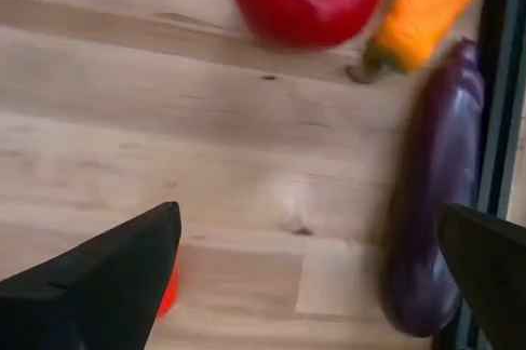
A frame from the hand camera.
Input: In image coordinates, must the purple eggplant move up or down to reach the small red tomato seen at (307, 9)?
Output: up
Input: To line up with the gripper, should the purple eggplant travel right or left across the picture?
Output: left
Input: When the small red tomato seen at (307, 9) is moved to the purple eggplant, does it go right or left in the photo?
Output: right
